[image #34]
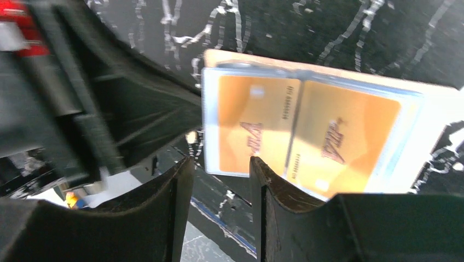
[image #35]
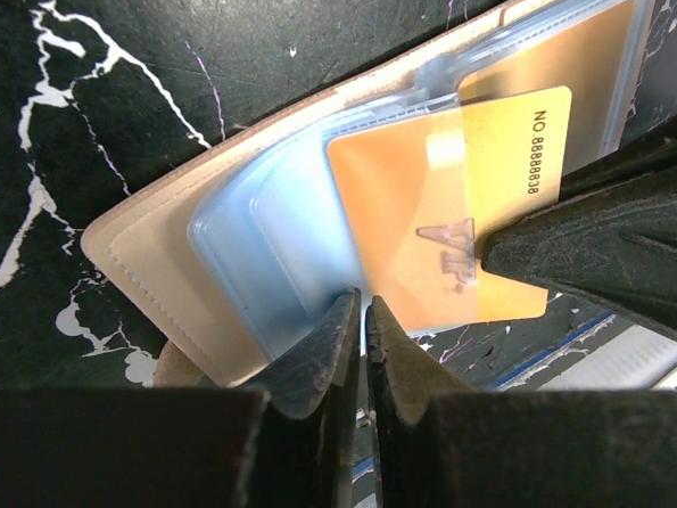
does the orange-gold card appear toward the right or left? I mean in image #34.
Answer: right
